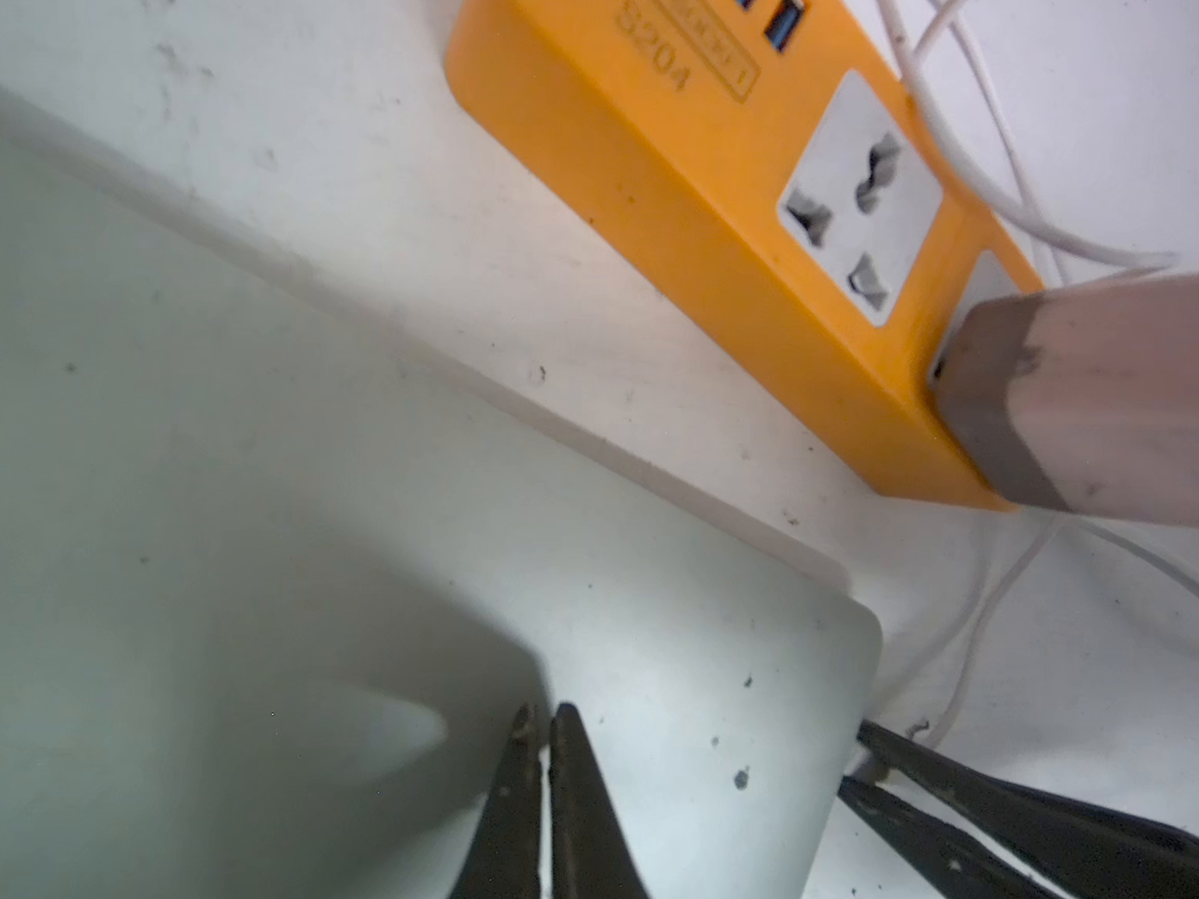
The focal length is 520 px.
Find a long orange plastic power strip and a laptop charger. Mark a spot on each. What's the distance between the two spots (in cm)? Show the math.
Long orange plastic power strip: pixel (682, 194), depth ≈ 9.1 cm
Laptop charger: pixel (1144, 395), depth ≈ 8.4 cm
Offset in the image plane ≈ 8.0 cm
Depth offset = 9.1 − 8.4 = 0.7 cm
Total distance = √(offset in the image plane² + depth offset²) = √(8.0² + 0.7²) = 8.0 cm
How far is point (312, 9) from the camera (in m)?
0.091
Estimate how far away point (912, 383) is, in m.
0.108
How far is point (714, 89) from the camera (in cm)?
8.8
